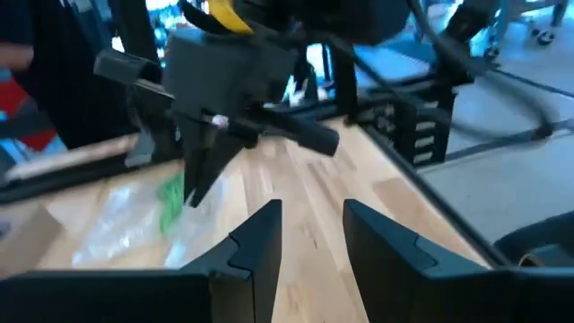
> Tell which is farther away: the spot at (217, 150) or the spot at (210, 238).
The spot at (210, 238)
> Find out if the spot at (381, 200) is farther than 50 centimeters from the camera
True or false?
False
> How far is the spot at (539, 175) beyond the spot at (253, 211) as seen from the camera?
107.4 centimeters
